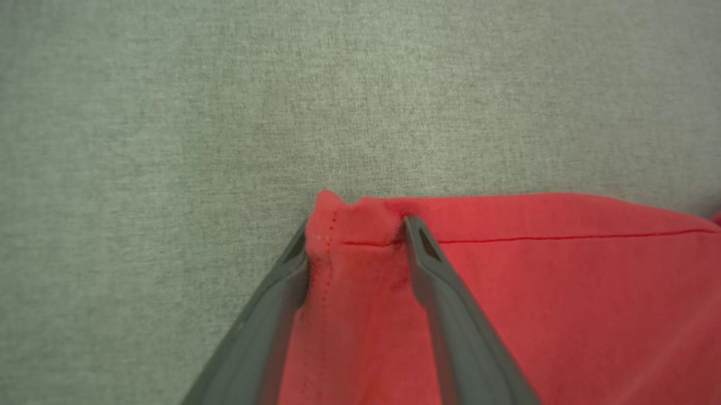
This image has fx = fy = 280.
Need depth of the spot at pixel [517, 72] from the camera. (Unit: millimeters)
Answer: 114
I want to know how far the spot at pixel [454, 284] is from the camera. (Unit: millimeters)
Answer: 72
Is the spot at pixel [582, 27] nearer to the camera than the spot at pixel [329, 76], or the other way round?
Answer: spot at pixel [329, 76]
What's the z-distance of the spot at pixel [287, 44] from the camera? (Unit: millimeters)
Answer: 101
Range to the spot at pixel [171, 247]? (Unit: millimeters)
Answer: 89
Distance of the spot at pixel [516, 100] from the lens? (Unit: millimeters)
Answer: 112
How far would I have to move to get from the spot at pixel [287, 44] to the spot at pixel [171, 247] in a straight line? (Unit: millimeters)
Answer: 82
